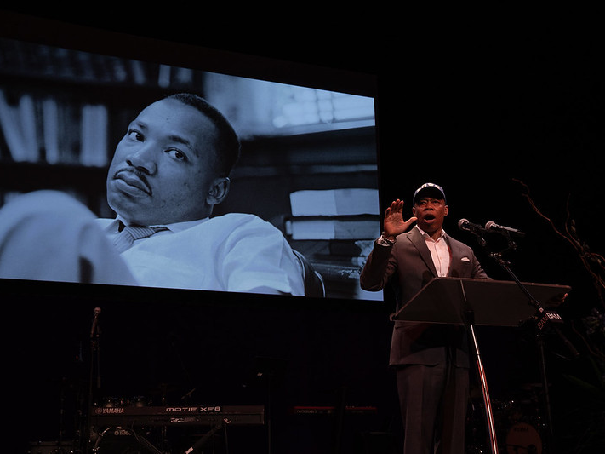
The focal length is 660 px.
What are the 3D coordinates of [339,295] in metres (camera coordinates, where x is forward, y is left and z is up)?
(5.64, -0.32, -0.58)

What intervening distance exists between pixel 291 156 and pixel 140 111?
1.32m

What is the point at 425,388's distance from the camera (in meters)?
2.72

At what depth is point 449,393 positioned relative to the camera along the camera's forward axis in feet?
9.04

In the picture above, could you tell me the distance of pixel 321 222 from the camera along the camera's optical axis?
570 cm

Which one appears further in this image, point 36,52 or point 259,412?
point 36,52

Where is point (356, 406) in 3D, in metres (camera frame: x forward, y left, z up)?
(5.70, -0.47, -1.55)

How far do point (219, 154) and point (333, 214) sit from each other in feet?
3.67

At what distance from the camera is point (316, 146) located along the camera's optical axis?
19.1 feet

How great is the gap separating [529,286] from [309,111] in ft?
12.3

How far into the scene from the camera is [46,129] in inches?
197

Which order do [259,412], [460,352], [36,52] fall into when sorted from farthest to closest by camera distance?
[36,52] → [259,412] → [460,352]

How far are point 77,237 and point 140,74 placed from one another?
1.45 meters

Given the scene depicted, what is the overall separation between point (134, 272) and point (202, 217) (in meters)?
0.70

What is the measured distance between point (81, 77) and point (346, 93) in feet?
7.72

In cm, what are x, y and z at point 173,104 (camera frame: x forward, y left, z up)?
(546, 107, 102)

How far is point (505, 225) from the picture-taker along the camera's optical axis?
663 centimetres

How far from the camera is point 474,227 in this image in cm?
285

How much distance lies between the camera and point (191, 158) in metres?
5.42

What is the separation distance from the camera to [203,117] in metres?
5.52

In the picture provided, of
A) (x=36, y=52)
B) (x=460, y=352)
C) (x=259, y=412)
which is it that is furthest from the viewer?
(x=36, y=52)

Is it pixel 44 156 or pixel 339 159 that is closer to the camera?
pixel 44 156
